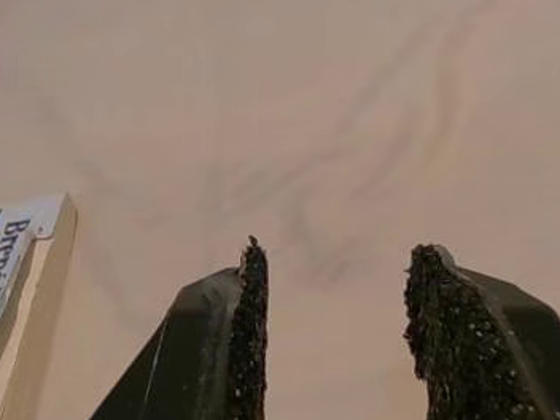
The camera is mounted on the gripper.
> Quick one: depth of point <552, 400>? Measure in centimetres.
6.5 centimetres.
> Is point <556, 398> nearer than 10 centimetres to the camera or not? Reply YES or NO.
YES.
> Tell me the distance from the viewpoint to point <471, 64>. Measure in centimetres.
It's 36.2 centimetres away.
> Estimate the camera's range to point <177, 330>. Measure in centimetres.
Point <177, 330> sits about 7.7 centimetres away.
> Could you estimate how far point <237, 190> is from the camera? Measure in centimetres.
I'd say 31.5 centimetres.
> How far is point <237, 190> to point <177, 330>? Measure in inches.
Approximately 9.4 inches.
